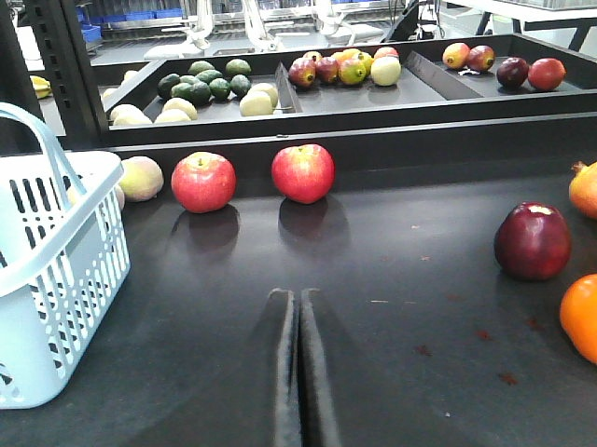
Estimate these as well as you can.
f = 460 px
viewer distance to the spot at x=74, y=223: 41.9 centimeters.
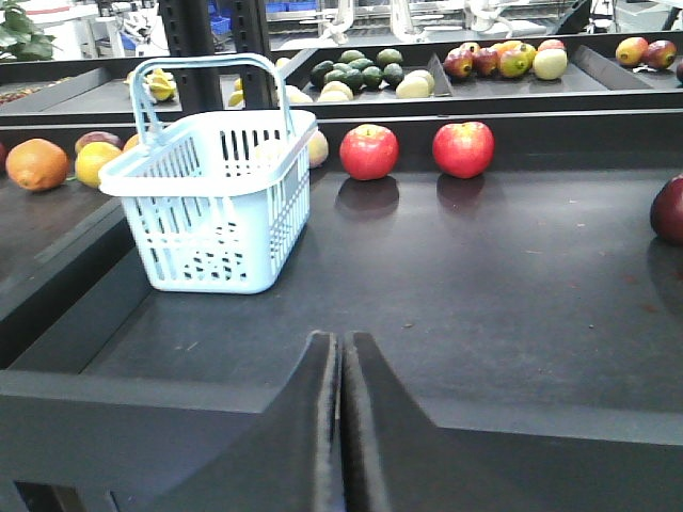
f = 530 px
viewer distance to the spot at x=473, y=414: 34.8 centimeters.
